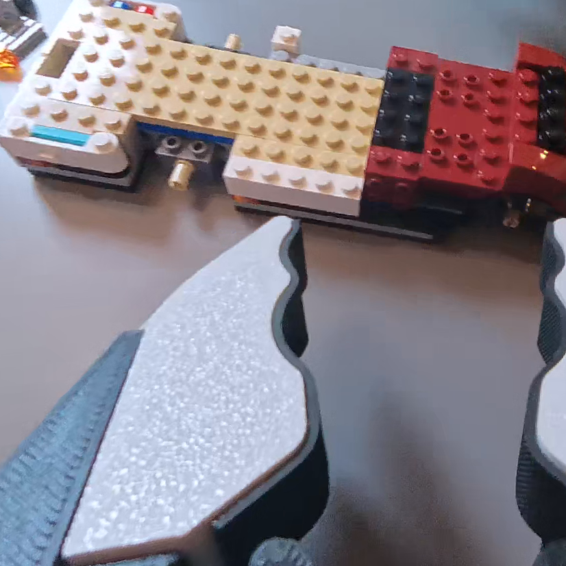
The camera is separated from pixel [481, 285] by 0.167 m.
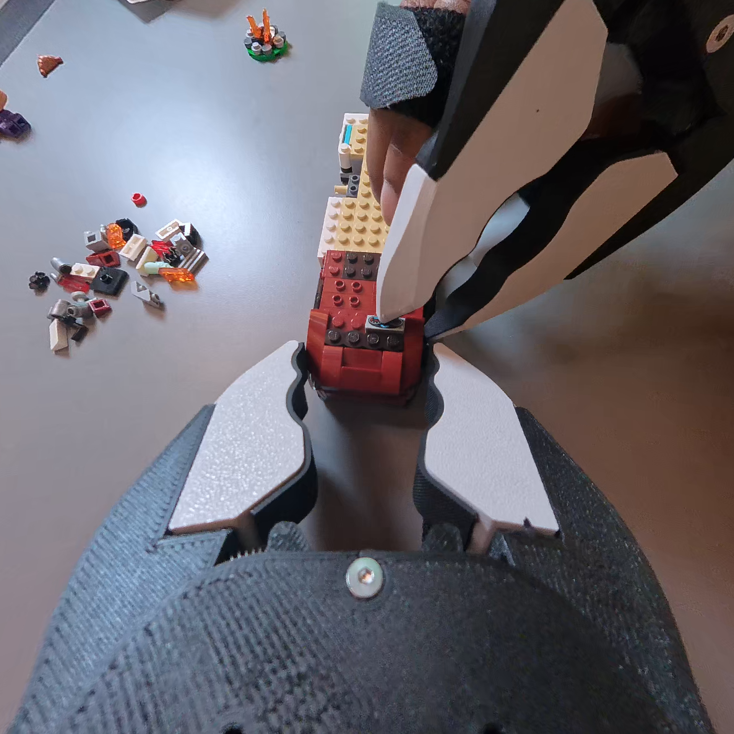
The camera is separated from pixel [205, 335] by 0.173 m.
